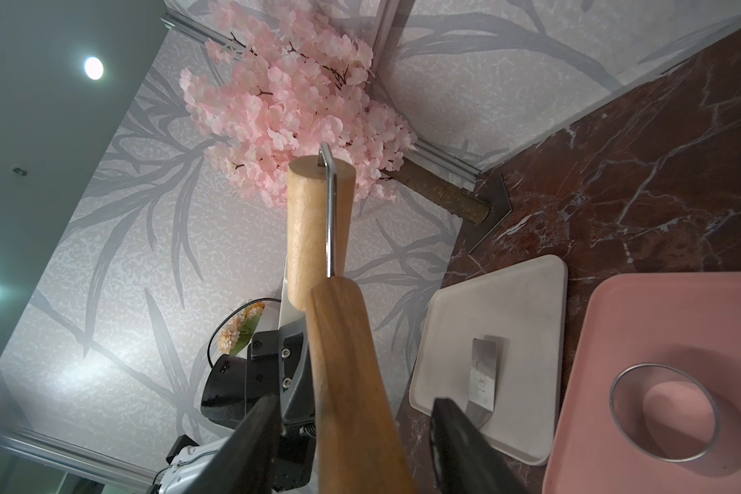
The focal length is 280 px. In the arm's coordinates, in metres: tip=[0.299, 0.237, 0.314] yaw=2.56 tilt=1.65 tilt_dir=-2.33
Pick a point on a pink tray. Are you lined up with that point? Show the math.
Pink tray: at (683, 321)
Going straight down, the gripper lands at: (355, 408)
Error right in the image ≈ 0.078 m
Error up in the image ≈ 0.160 m
Image right, in the arm's axes = (cos(yaw), sin(yaw)) = (cos(2.56), sin(2.56)) = (-0.836, 0.549)
Image up, in the arm's axes = (-sin(yaw), cos(yaw)) = (-0.549, -0.836)
Move = error right × image right + error up × image up = 0.078 × (-0.836, 0.549) + 0.160 × (-0.549, -0.836) = (-0.153, -0.091) m
Target = tip + move = (0.299, 0.237) + (-0.153, -0.091) = (0.146, 0.146) m
Distance to move = √((-0.153)² + (-0.091)²) = 0.178 m
Lined up (within 0.02 m)? 0.178 ≥ 0.02, so no
